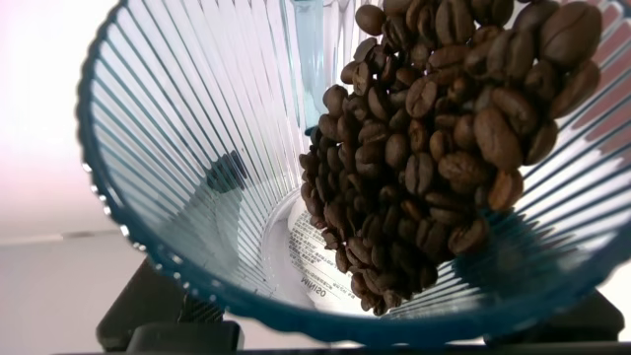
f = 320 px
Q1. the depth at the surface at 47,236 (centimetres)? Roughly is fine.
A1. 43 centimetres

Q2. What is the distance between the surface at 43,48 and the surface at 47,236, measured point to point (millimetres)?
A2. 275 millimetres

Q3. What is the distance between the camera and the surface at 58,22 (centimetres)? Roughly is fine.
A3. 27 centimetres

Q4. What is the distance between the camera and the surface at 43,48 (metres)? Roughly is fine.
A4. 0.28 metres

